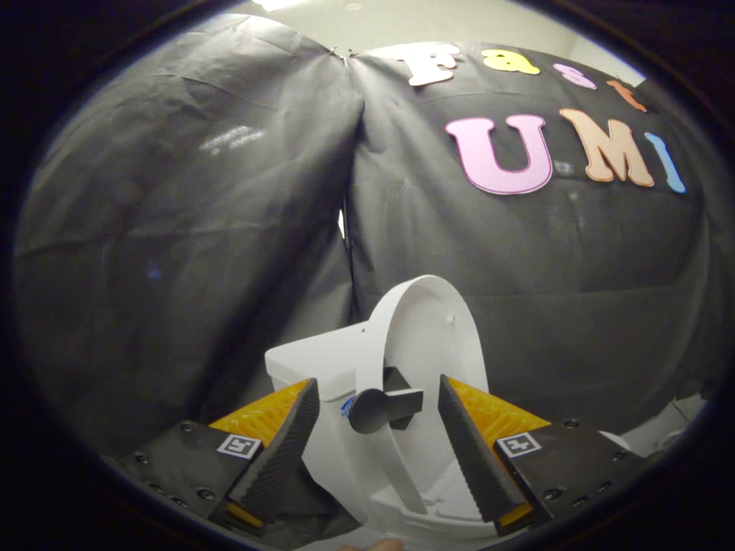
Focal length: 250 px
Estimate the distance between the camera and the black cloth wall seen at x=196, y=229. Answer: It's 352 millimeters away.
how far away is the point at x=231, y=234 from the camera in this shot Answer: Its depth is about 401 millimeters.
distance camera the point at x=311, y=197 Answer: 568 millimeters, roughly.
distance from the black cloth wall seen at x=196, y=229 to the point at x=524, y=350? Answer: Best guess: 819 millimeters.
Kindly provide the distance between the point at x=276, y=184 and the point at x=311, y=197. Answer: It's about 107 millimeters.
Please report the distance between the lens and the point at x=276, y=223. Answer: Around 483 millimeters.
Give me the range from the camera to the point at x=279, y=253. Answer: The depth is 497 millimeters.
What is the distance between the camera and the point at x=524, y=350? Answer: About 563 millimeters from the camera.
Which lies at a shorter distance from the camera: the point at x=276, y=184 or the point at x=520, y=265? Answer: The point at x=276, y=184, it seems.
